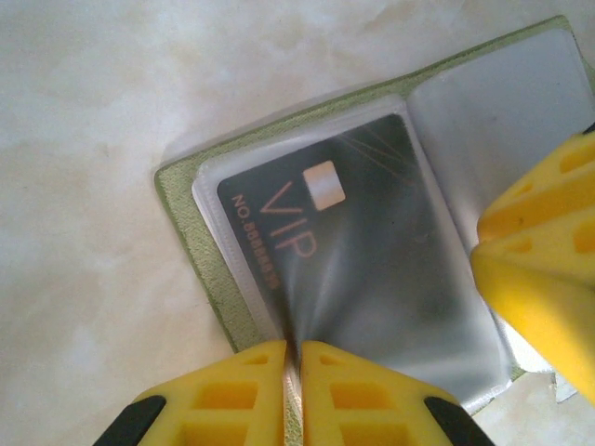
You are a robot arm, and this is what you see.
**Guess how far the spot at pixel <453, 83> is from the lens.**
11.3 cm

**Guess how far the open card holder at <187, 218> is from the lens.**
9.5 cm

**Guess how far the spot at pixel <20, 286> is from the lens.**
8.4 cm

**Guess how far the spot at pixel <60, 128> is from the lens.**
8.8 cm

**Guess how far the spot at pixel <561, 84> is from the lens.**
12.3 cm

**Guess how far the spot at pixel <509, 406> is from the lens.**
12.1 cm

